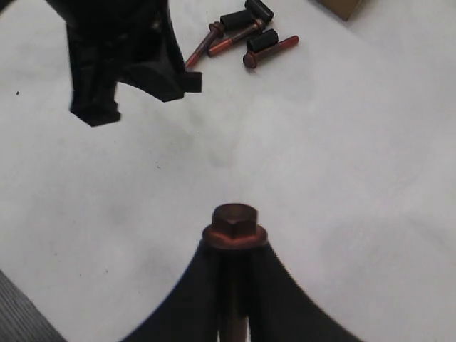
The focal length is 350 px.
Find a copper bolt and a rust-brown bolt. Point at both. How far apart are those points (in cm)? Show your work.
Copper bolt: at (252, 58), depth ≈ 38.3 cm
Rust-brown bolt: at (258, 25), depth ≈ 39.6 cm
Difference across the image ≈ 4.2 cm
Depth difference = 39.6 - 38.3 = 1.3 cm
Distance = sqrt(difference across the image^2 + depth difference^2) = sqrt(4.2^2 + 1.3^2) = 4.4 cm
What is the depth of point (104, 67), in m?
0.189
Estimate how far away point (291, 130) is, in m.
0.380
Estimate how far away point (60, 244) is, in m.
0.329
